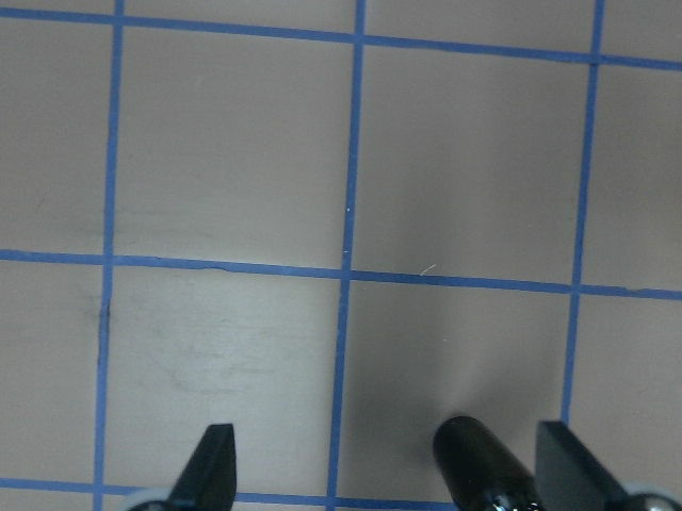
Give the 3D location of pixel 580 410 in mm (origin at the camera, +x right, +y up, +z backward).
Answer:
(248, -165, -520)

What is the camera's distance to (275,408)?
0.509 m

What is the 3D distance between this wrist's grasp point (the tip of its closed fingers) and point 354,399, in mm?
363

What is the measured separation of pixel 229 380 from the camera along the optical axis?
0.506 metres

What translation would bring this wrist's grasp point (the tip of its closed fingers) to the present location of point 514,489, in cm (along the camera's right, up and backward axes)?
(11.3, -11.6, -20.5)

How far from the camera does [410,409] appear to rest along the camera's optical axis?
1.688 ft

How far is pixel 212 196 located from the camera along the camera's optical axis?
1.635 feet

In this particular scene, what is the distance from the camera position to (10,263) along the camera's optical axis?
49.4 centimetres

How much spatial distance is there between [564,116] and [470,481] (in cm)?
36.6

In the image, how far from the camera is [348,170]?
0.502m

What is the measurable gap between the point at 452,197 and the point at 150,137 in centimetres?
31.1

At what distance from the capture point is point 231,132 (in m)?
0.496

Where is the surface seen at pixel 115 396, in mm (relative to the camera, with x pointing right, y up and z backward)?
(-235, -145, -503)

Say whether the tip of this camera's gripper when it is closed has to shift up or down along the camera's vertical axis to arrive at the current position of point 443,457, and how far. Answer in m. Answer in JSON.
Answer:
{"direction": "down", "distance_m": 0.134}

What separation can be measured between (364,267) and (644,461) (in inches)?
14.37

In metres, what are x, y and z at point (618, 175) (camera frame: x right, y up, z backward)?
(0.284, 0.083, -0.512)

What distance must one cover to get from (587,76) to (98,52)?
1.626ft

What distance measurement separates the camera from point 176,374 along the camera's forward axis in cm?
50.4

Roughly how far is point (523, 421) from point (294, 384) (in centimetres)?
24.4

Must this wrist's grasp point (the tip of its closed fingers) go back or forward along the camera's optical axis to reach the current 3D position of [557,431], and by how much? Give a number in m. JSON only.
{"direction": "back", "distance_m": 0.025}

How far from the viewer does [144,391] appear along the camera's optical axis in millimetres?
504

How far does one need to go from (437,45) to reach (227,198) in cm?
26.4
